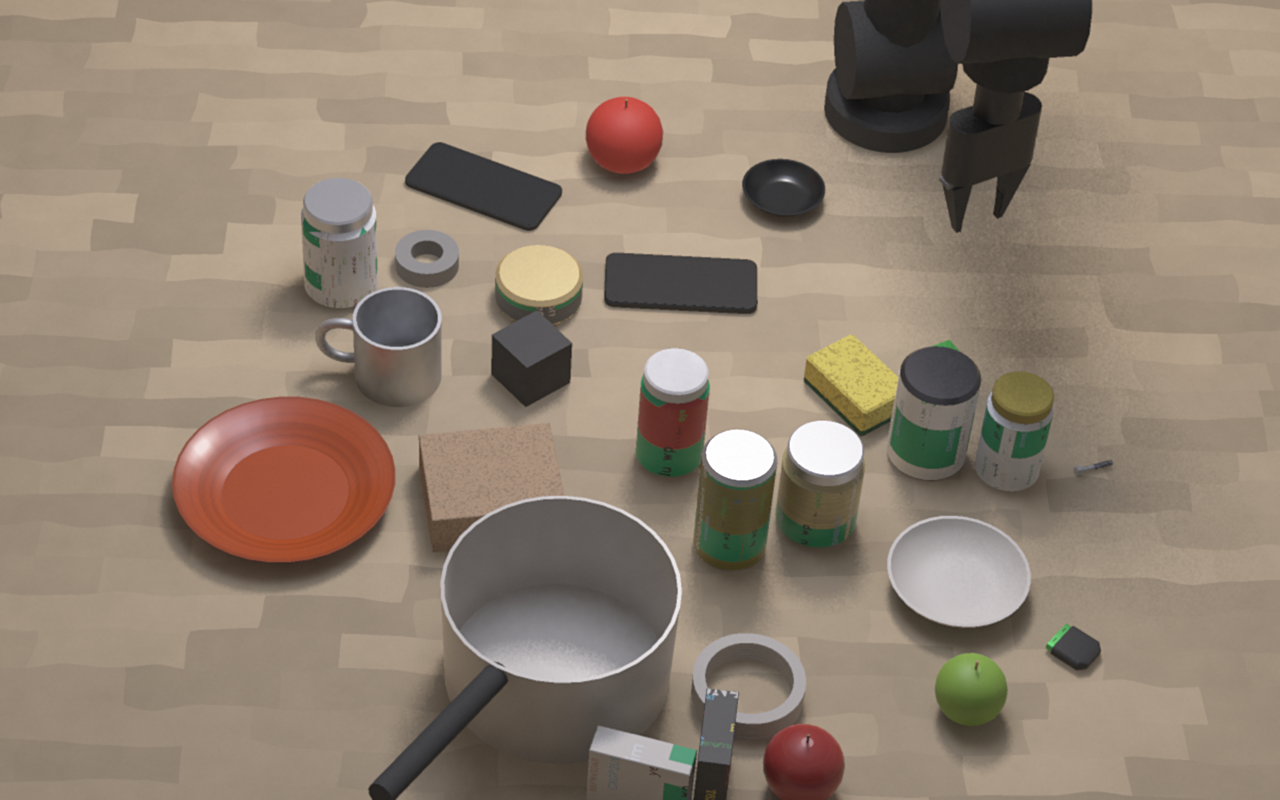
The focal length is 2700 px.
**how about the phone at <484, 186>, is it farther than 1 metre from the camera
Options: No | Yes**
Yes

**Where along the depth axis is the can at <734, 500>, counting from the camera?
Options: 2.34 metres | 17.33 metres | 4.56 metres | 8.89 metres**
2.34 metres

**Distance of the pot at <550, 622> from the lens?
Options: 3.95 metres | 2.35 metres**
2.35 metres

